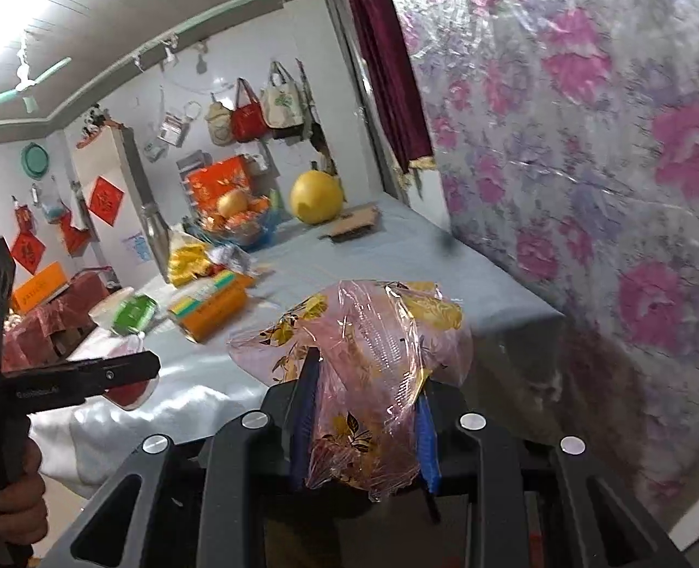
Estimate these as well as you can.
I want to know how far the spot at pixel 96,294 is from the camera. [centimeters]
171.0
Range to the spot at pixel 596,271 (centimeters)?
33.7
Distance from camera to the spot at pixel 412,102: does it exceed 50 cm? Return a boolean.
true
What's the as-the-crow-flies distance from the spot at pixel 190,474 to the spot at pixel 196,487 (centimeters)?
0.4
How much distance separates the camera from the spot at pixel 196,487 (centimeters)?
6.6
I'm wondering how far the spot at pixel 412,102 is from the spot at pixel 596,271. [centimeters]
64.6
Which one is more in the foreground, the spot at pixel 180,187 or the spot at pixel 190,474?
spot at pixel 190,474
